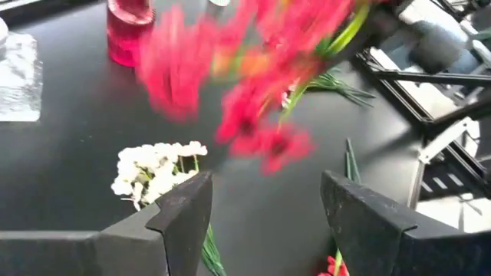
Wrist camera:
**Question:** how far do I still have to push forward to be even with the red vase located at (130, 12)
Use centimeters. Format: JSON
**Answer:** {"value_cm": 25.8}

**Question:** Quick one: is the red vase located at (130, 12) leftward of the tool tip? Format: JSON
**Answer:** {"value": true}

